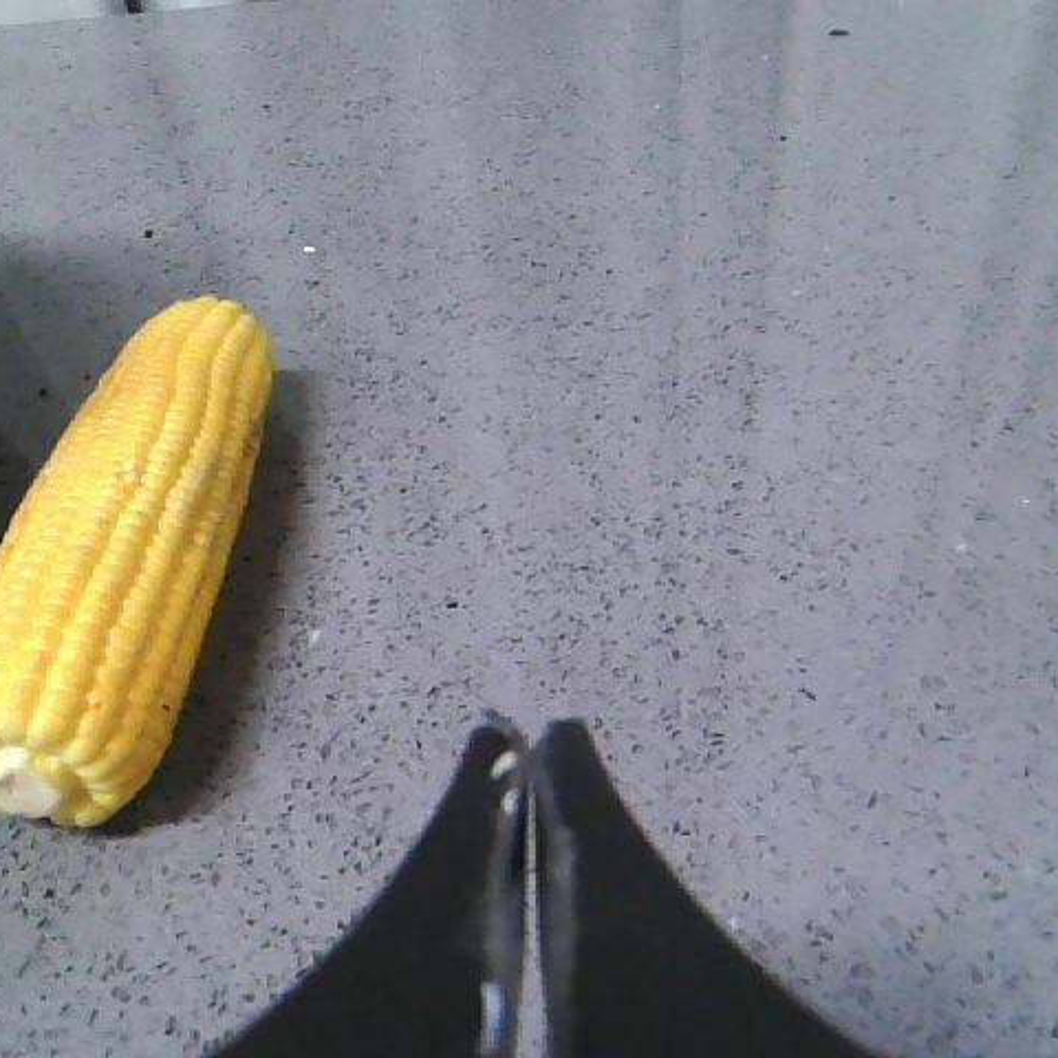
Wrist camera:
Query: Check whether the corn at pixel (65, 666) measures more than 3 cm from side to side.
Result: yes
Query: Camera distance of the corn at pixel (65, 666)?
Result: From the viewpoint of this photo, the corn at pixel (65, 666) is 217 mm away.
